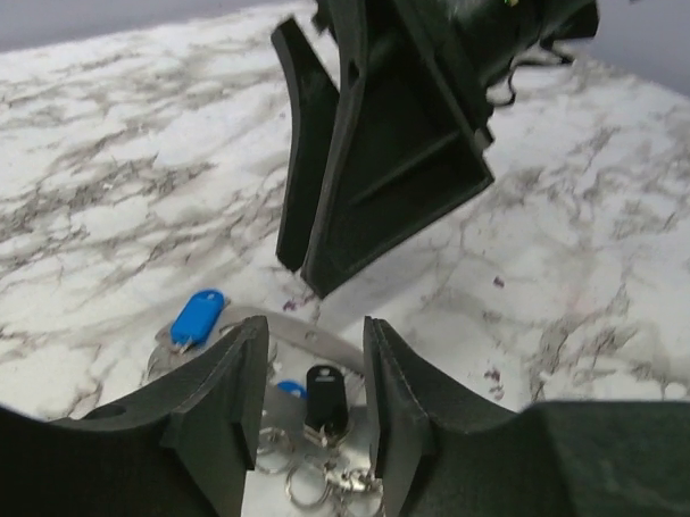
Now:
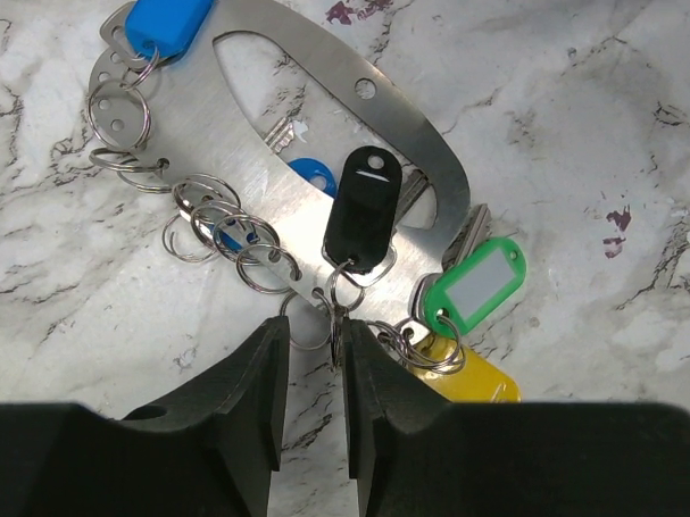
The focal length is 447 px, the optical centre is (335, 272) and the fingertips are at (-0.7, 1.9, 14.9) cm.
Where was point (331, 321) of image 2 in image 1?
[324, 474]
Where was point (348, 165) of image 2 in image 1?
[308, 378]
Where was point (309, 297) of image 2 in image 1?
[303, 462]
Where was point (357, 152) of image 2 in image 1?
[312, 370]
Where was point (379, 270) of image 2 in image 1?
[346, 433]
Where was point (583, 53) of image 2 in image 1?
[430, 297]
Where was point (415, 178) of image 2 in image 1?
[356, 377]
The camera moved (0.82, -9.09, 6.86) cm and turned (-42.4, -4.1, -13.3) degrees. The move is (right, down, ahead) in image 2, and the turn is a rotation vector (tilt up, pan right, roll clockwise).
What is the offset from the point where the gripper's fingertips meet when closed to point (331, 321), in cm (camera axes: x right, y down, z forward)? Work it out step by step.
Match in image 1: (324, 474)
Lens distortion: small
With the camera's turn undone = (324, 474) rotated by (42.4, 4.1, 13.3) degrees = (352, 125)
Shift in y = 125 - 321 = -196 px
Pixels from centre = 125 - 272 = -147 px
Depth = (focal length * move down - pixels from centre * move ahead) / shift = (447 * (-9.09) - (-147) * 6.86) / (-196) = (-4063.23 - (-1008.42)) / (-196) = -3054.81 / (-196) = 15.6 cm
Right of the camera = (x - centre x) * depth / focal length = (331 - 335) * 15.6 / 447 = -0.1 cm
Down from the camera = (y - centre y) * depth / focal length = (321 - 272) * 15.6 / 447 = 1.7 cm
Offset = (right, down, depth) - fingertips = (-0.1, 1.7, 15.6) - (-0.7, 1.9, 14.9) = (0.6, -0.2, 0.7) cm
Between the fingers? maybe
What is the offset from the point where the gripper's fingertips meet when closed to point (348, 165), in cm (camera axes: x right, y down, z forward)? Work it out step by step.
Match in image 1: (308, 378)
Lens distortion: small
With the camera's turn undone = (308, 378) rotated by (42.4, 4.1, 13.3) degrees = (357, 21)
Shift in y = 21 - 165 = -144 px
Pixels from centre = 21 - 272 = -251 px
Depth = (focal length * move down - pixels from centre * move ahead) / shift = (447 * (-9.09) - (-251) * 6.86) / (-144) = (-4063.23 - (-1721.86)) / (-144) = -2341.37 / (-144) = 16.3 cm
Right of the camera = (x - centre x) * depth / focal length = (348 - 335) * 16.3 / 447 = 0.5 cm
Down from the camera = (y - centre y) * depth / focal length = (165 - 272) * 16.3 / 447 = -3.9 cm
Offset = (right, down, depth) - fingertips = (0.5, -3.9, 16.3) - (-0.7, 1.9, 14.9) = (1.2, -5.8, 1.4) cm
Between the fingers? no
